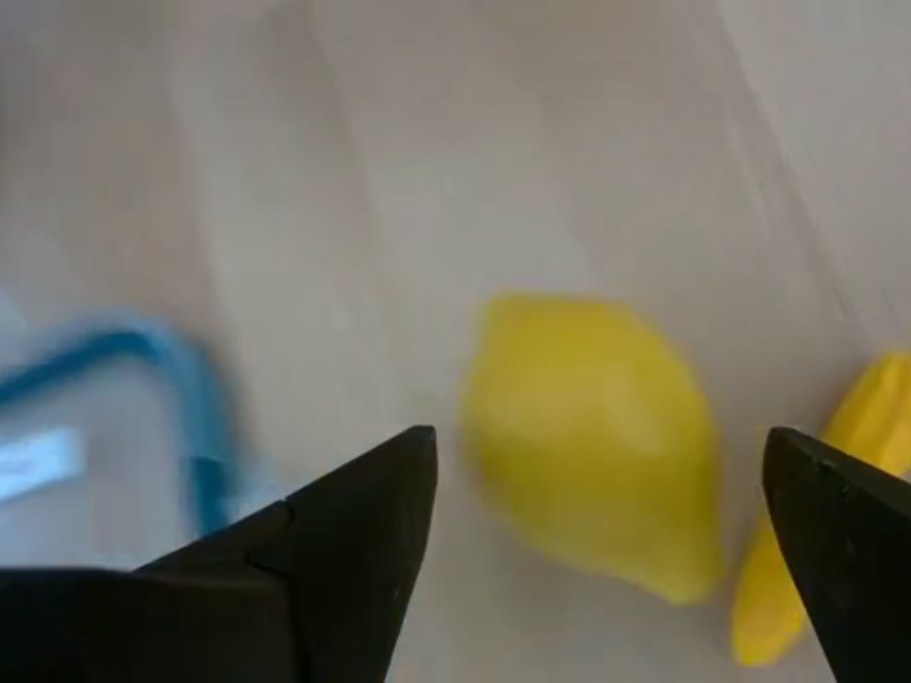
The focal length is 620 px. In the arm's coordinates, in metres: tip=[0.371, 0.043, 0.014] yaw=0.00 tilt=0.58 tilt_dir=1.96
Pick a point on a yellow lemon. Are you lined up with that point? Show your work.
Yellow lemon: at (591, 465)
Going straight down, the gripper lands at: (614, 455)
Gap right in the picture ≈ -0.004 m
Gap up in the picture ≈ -0.002 m
Picture right, in the arm's axes = (cos(yaw), sin(yaw)) = (cos(0.00), sin(0.00)) = (1.000, 0.000)
Picture up, in the arm's axes = (-sin(yaw), cos(yaw)) = (0.000, 1.000)
Move = gap right × picture right + gap up × picture up = -0.004 × (1.000, 0.000) + (-0.002) × (0.000, 1.000) = (-0.004, -0.002) m
New position = tip + move = (0.371, 0.043) + (-0.004, -0.002) = (0.367, 0.041) m
Distance to move = √((-0.004)² + (-0.002)²) = 0.004 m
Lined up (within 0.02 m)? 0.004 < 0.02, so yes
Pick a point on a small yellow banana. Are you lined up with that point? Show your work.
Small yellow banana: at (889, 412)
Going straight down, the gripper lands at: (614, 455)
Gap right in the picture ≈ 0.049 m
Gap up in the picture ≈ 0.007 m
Picture right, in the arm's axes = (cos(yaw), sin(yaw)) = (cos(0.00), sin(0.00)) = (1.000, 0.000)
Picture up, in the arm's axes = (-sin(yaw), cos(yaw)) = (0.000, 1.000)
Move = gap right × picture right + gap up × picture up = 0.049 × (1.000, 0.000) + 0.007 × (0.000, 1.000) = (0.049, 0.007) m
New position = tip + move = (0.371, 0.043) + (0.049, 0.007) = (0.420, 0.050) m
Distance to move = √(0.049² + 0.007²) = 0.049 m
Lined up (within 0.02 m)? 0.049 ≥ 0.02, so no
